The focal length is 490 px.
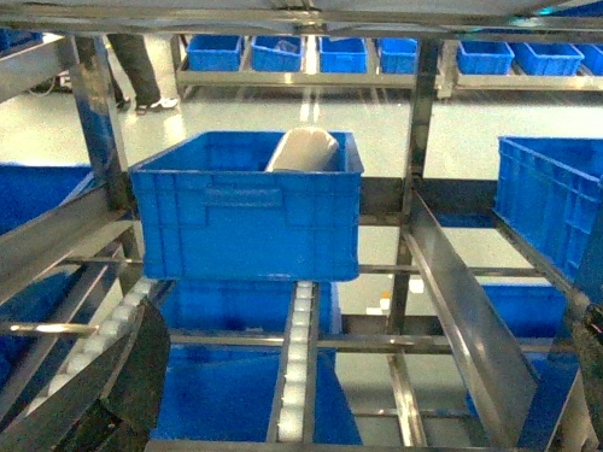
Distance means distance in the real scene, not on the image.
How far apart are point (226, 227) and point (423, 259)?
14.45 inches

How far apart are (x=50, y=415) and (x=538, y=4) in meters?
0.41

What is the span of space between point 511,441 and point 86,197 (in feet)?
2.81

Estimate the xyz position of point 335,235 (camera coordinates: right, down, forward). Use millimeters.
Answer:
(48, 14, 684)

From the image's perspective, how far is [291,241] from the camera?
0.69m

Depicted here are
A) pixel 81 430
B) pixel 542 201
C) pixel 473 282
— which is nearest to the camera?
pixel 81 430

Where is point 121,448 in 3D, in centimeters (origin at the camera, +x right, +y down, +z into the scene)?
(-3.1, 3.8, 8.6)

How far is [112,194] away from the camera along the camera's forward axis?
3.484 feet

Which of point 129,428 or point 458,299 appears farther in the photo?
point 458,299

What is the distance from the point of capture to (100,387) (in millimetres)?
81

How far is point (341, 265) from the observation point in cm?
70.1

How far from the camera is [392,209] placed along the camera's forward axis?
3.516 feet

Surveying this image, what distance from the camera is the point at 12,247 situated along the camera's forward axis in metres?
0.77

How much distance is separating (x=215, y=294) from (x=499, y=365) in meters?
0.87

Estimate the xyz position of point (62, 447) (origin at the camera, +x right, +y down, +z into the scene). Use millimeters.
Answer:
(-35, 32, 73)

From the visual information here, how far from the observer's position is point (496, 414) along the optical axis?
0.48m

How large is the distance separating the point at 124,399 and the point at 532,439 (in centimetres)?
39.9

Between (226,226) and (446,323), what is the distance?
0.33m

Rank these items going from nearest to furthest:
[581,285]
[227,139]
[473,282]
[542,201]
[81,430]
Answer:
[81,430], [581,285], [473,282], [542,201], [227,139]

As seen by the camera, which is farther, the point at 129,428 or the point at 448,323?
the point at 448,323

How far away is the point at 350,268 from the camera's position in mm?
703

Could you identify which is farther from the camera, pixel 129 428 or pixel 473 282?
pixel 473 282

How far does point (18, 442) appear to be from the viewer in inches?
2.86
